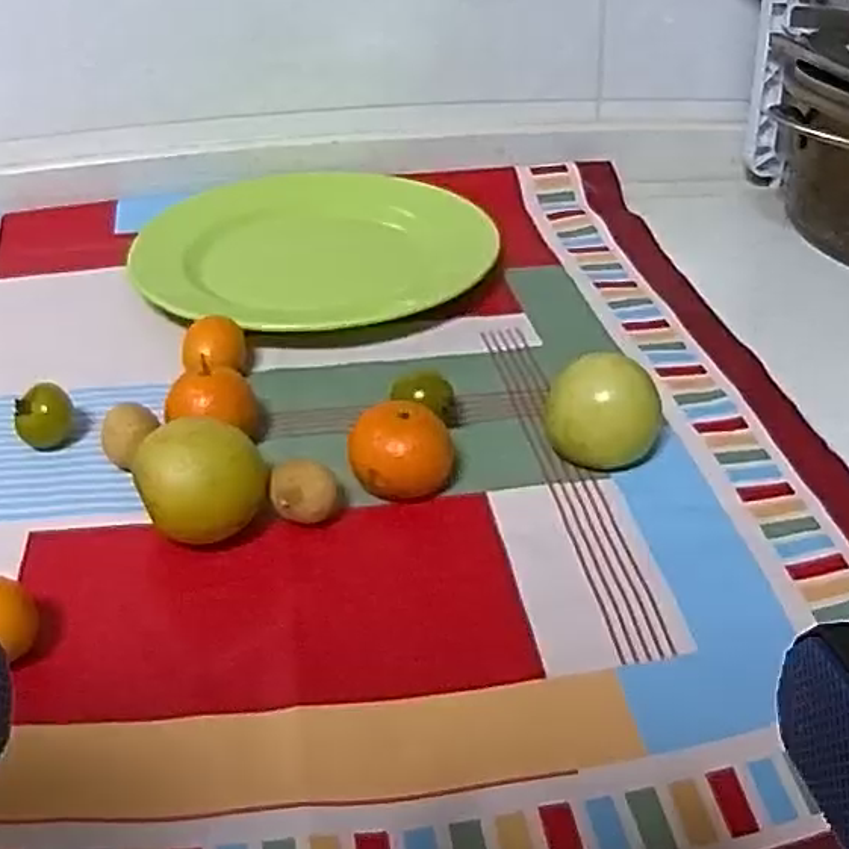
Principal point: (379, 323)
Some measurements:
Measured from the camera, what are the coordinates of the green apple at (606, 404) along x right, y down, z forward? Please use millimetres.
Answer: 85, 23, 371
